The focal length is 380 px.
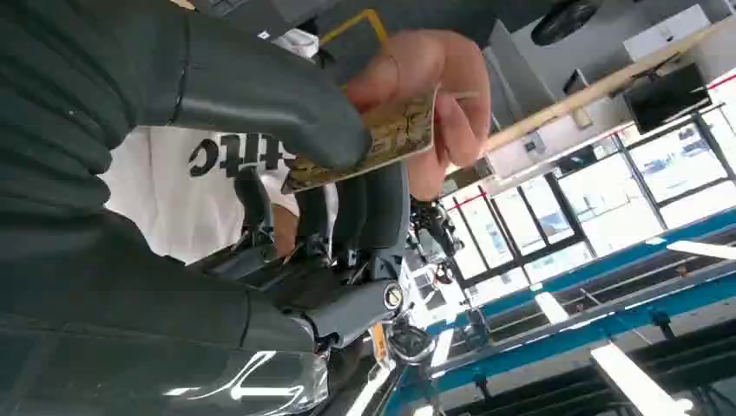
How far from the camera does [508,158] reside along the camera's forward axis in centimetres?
280.8

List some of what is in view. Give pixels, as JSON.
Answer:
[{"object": "card", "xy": [383, 143]}]

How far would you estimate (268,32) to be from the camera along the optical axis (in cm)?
58.7
